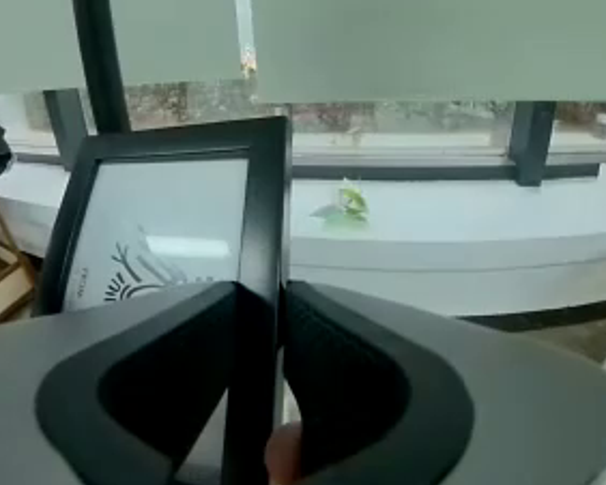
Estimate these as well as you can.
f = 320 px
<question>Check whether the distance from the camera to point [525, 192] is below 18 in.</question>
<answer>no</answer>
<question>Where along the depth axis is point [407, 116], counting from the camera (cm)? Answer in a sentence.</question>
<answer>The distance from the camera to point [407, 116] is 99.0 cm.</answer>
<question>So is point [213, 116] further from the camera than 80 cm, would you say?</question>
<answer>yes</answer>
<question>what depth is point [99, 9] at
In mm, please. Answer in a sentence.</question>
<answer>The range from the camera to point [99, 9] is 270 mm.</answer>
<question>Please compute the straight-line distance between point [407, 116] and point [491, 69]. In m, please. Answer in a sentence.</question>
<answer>Point [407, 116] and point [491, 69] sit about 0.336 m from each other.</answer>
